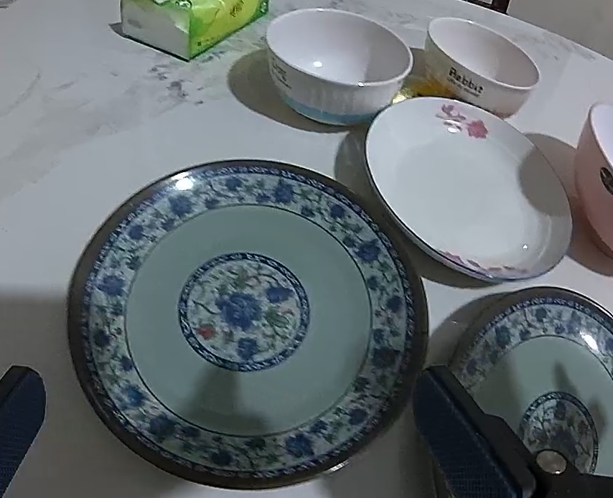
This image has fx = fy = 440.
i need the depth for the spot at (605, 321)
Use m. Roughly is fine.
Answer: 0.26 m
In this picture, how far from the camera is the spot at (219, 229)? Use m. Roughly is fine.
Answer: 0.27 m
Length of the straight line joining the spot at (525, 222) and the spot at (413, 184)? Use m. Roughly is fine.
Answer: 0.10 m
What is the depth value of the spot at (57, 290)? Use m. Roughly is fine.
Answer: 0.24 m
